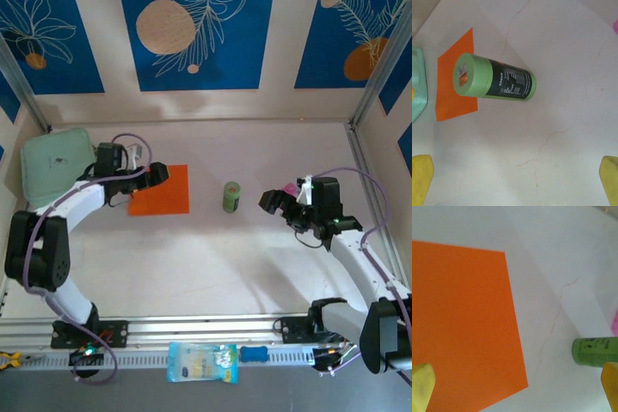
Query: How far away from the viewer does point x=468, y=229 sit?
Options: 0.39 m | 0.22 m
Result: 0.22 m
Query: Depth estimate for point x=510, y=223, please.
Options: 0.17 m | 0.27 m | 0.40 m | 0.61 m
Result: 0.27 m
Query: Please tell me whether point x=466, y=214 or the sheet @ x=446, y=322 is farther from the camera.
Options: point x=466, y=214 | the sheet @ x=446, y=322
Result: point x=466, y=214
Query: Which is nearer in depth, point x=468, y=401 or point x=536, y=383?
Options: point x=468, y=401 | point x=536, y=383
Result: point x=468, y=401
Query: Measure point x=468, y=229 to the sheet @ x=446, y=322, straight line.
Options: 0.12 m | 0.27 m | 0.06 m
Result: 0.12 m
Query: Estimate the distance that separates point x=510, y=291 and point x=468, y=401.
Options: 0.15 m | 0.08 m | 0.05 m
Result: 0.15 m
Query: the depth at point x=510, y=291?
Options: 0.24 m | 0.17 m
Result: 0.24 m
